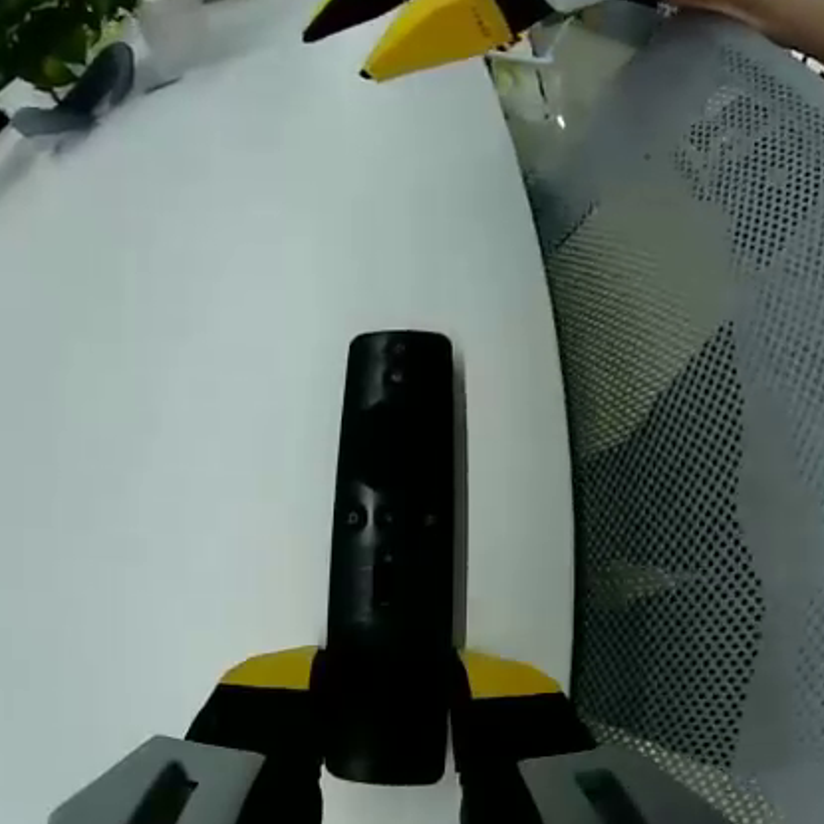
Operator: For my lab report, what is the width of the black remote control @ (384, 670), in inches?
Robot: 1.4 inches.
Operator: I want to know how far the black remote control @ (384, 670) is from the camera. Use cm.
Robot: 10.1 centimeters.
